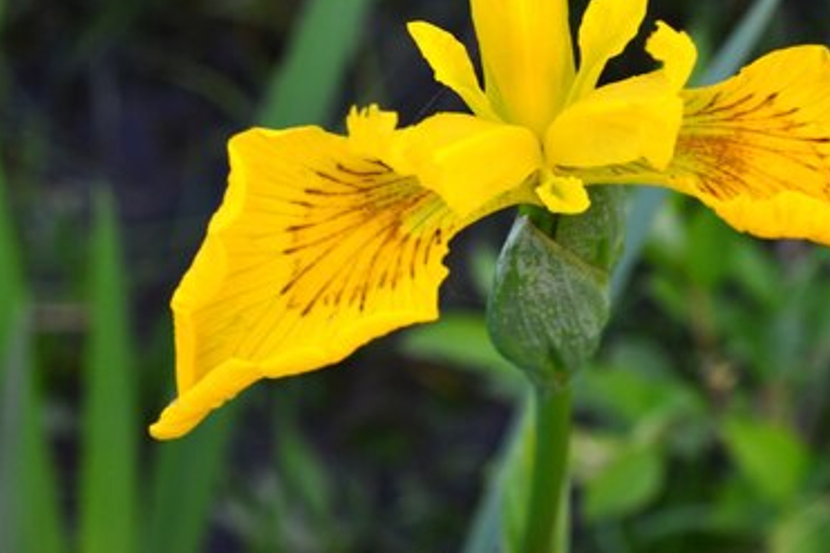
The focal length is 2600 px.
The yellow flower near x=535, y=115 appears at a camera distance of 27.8 cm.
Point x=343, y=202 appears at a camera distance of 26.9 cm.
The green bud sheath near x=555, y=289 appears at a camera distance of 26.5 cm.
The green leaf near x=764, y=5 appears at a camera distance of 32.4 cm.
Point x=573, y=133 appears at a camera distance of 26.8 cm.
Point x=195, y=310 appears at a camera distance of 24.9 cm.
